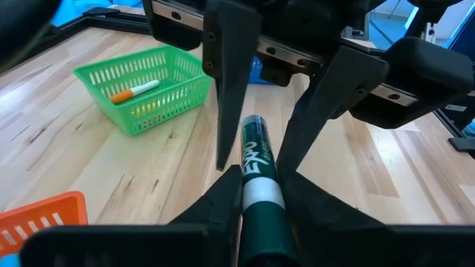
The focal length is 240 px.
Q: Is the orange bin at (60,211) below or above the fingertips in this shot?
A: Below.
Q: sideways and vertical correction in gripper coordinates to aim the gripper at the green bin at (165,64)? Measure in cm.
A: Left: 13.0 centimeters; up: 3.2 centimeters.
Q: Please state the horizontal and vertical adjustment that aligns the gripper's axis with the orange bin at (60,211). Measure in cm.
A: Left: 13.8 centimeters; down: 5.3 centimeters.
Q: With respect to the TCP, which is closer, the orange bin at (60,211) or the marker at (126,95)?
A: The orange bin.
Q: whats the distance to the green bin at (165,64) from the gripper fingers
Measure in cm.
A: 33.7 centimeters.
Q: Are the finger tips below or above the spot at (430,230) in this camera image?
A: Above.
